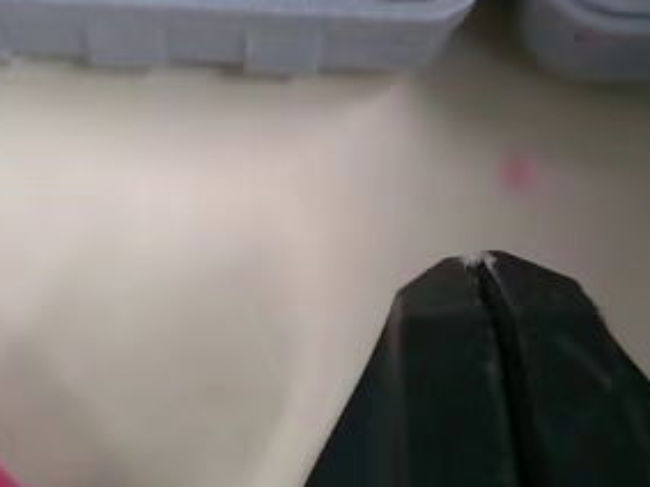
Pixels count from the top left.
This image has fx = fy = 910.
distance camera to the point at (x=421, y=191):
14.3 cm
deeper object, the point at (x=412, y=95) vs the point at (x=515, y=398):
The point at (x=412, y=95)
true distance the point at (x=515, y=474) to the point at (x=453, y=428):
0.6 cm
the point at (x=304, y=109) camera depth:
14.7 cm
estimated depth of the point at (x=515, y=474):
6.3 cm
the point at (x=168, y=361) depth value:
12.6 cm
the point at (x=453, y=428) camera distance:
6.6 cm
